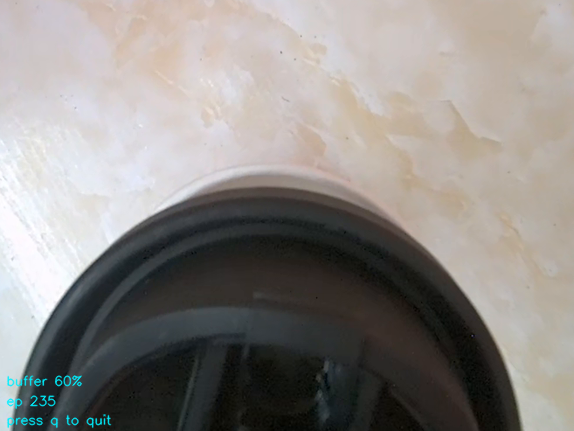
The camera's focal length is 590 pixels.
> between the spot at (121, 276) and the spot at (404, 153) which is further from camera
The spot at (404, 153) is deeper.
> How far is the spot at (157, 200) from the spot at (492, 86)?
Best guess: 14.6 centimetres.
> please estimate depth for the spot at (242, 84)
About 24.4 centimetres from the camera.
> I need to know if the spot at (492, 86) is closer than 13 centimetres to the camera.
no
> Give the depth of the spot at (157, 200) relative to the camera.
About 24.8 centimetres.
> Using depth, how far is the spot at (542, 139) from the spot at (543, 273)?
It's about 5.1 centimetres.
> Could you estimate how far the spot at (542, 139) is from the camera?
It's roughly 24.6 centimetres from the lens.
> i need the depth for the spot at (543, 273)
Close to 25.0 centimetres.
